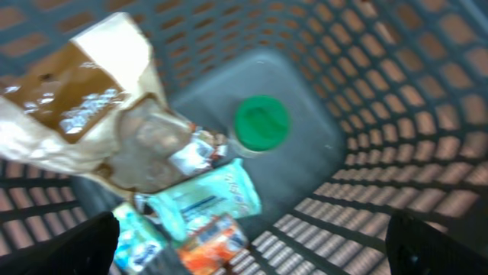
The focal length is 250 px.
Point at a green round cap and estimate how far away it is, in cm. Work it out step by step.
Location: (261, 126)
Edge pixels: (235, 123), (290, 123)
Span in the image = 290 − 235 = 55 px
Actual span ≈ 6.6 cm
Depth = focal length × actual span / span in the image = 250 × 6.6 / 55 = 30.0 cm
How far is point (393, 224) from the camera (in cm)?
6.7
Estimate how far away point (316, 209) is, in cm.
31.3
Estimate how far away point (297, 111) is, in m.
0.40
